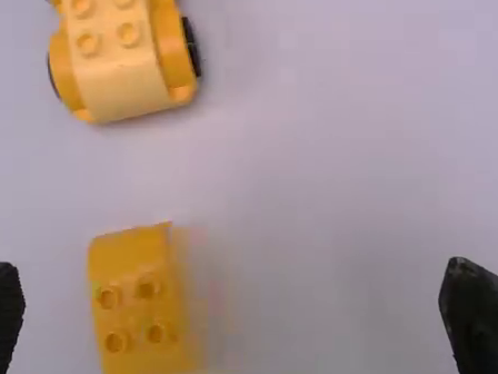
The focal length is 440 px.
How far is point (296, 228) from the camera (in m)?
0.19
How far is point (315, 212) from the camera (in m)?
0.19
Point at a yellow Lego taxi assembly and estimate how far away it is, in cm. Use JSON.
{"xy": [122, 53], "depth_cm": 16.4}
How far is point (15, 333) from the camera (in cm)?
9.3
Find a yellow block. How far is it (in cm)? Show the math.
Location: (145, 343)
Opposite edges: (93, 315), (182, 297)
Size in the image = sqrt((182 - 93)^2 + (315 - 297)^2) = 91 px
True size ≈ 3.4 cm
Depth = focal length * true size / size in the image = 440 * 3.4 / 91 = 16.4 cm
